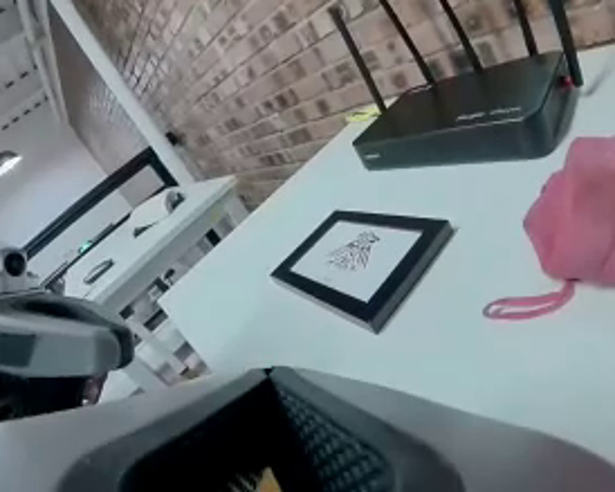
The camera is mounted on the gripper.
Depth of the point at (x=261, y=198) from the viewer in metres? 1.55
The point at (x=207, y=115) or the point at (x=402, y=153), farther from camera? point at (x=207, y=115)
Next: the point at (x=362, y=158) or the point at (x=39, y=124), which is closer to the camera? point at (x=362, y=158)
